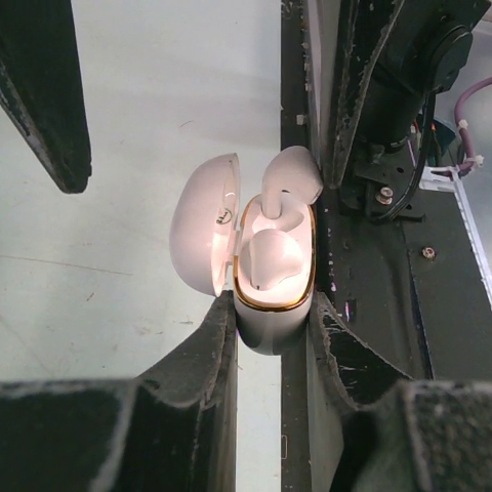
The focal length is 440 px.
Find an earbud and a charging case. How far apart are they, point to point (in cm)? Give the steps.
Earbud: pixel (290, 176), depth ~ 13.5 cm
Charging case: pixel (265, 246), depth ~ 11.9 cm
Offset in the image plane ~ 2.2 cm
Depth offset = 13.5 - 11.9 = 1.6 cm
Distance = sqrt(offset in the image plane**2 + depth offset**2) = sqrt(2.2**2 + 1.6**2) = 2.7 cm
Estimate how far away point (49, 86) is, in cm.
11.4
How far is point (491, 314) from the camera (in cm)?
30.9
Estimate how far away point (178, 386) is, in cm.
7.5
